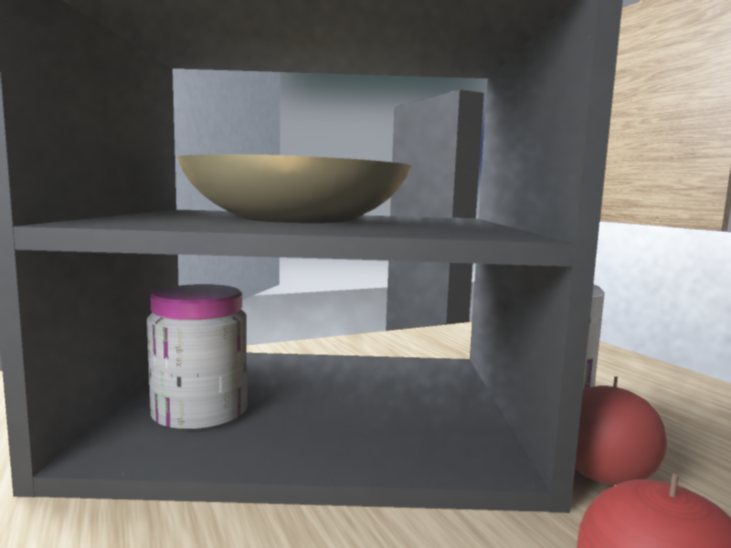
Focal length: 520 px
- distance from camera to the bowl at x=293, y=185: 36.0 cm
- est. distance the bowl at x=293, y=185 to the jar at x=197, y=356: 14.4 cm
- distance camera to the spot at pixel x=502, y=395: 45.1 cm
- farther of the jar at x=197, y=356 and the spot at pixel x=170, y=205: The spot at pixel x=170, y=205
